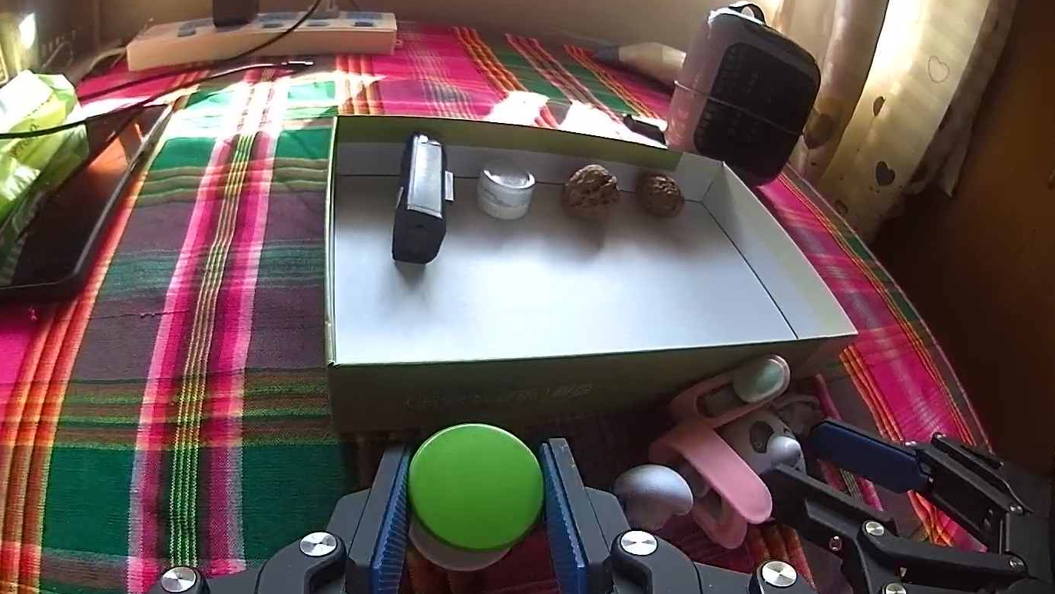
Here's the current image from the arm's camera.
<question>Which is the far one, the power strip or the shallow cardboard box? Reply in plain English.</question>
<answer>Probably the power strip.</answer>
<question>Would you say the green lid is wider than 5.8 cm? Return a boolean.</question>
<answer>False</answer>
<question>which is deeper the green lid or the small white jar
Reply in plain English.</question>
<answer>It would be the small white jar.</answer>
<question>Judging by the image, how wide do you think the small white jar is? I need it in centimetres. Reply in plain English.</question>
<answer>Maybe 2.7 cm.</answer>
<question>distance camera the plaid cloth
I need it in centimetres. Reply in plain English.</question>
<answer>I'd estimate 11.1 cm.</answer>
